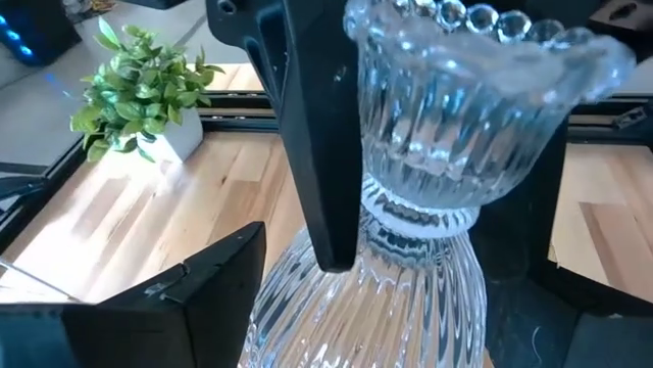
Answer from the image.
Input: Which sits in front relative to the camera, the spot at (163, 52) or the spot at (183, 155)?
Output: spot at (163, 52)
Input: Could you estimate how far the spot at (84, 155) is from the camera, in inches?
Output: 18.9
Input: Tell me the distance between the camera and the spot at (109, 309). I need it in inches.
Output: 1.7
